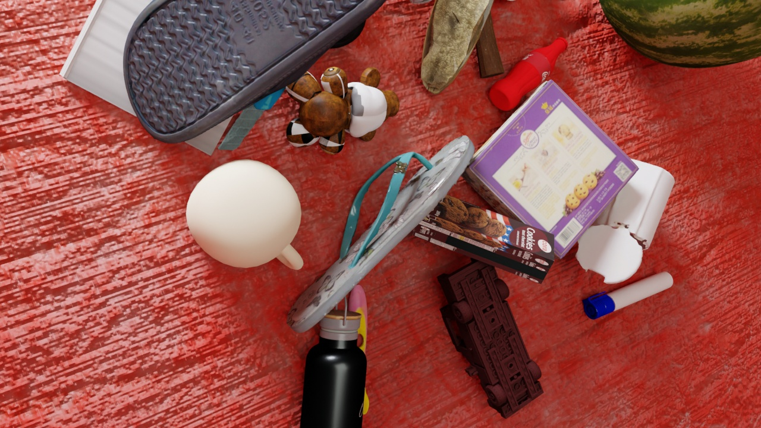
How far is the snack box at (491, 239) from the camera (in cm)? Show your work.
Edges: (429, 214), (553, 261)
Actual span parallel to the image plane ≈ 14.1 cm
Span in the image = √((553 − 429)² + (261 − 214)²) = 133 px
Focal length ≈ 550 px
Depth = focal length × actual span ÷ span in the image = 550 × 14.1 ÷ 133 = 58.3 cm
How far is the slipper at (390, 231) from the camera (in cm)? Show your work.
Edges: (472, 143), (289, 326)
Actual span parallel to the image plane ≈ 25.5 cm
Span in the image = √((472 − 289)² + (326 − 143)²) = 259 px
Depth = focal length × actual span ÷ span in the image = 550 × 25.5 ÷ 259 = 54.2 cm
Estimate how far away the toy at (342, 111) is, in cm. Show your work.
Edges: (289, 96), (397, 96)
Actual span parallel to the image plane ≈ 10.9 cm
Span in the image = 397 − 289 = 108 px
Depth = focal length × actual span ÷ span in the image = 550 × 10.9 ÷ 108 = 55.5 cm
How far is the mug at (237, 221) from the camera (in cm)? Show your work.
Edges: (186, 214), (301, 214)
Actual span parallel to the image plane ≈ 10.4 cm
Span in the image = 301 − 186 = 115 px
Depth = focal length × actual span ÷ span in the image = 550 × 10.4 ÷ 115 = 49.7 cm
